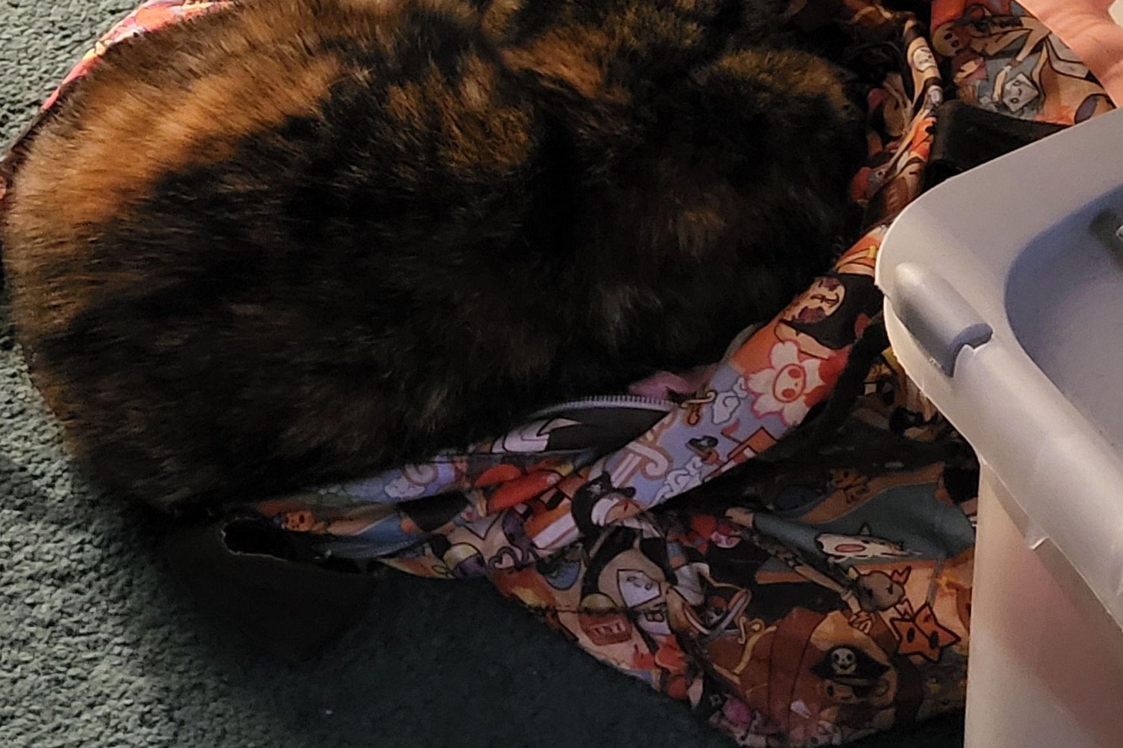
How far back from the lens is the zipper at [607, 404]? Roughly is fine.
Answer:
89 cm
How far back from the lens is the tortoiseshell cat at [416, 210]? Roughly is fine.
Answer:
85 cm
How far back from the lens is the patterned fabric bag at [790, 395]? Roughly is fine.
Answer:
86 cm
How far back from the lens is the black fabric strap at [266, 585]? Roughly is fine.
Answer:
87 cm
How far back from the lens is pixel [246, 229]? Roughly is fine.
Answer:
85 cm
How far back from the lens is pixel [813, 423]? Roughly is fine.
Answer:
87 cm
